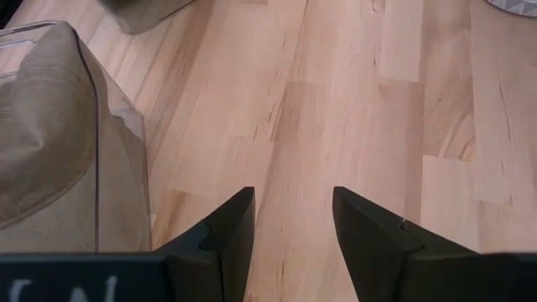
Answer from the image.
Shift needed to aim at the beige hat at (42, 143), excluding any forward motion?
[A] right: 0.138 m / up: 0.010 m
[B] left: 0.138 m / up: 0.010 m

[B]

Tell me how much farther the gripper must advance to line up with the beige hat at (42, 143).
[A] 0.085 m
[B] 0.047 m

[B]

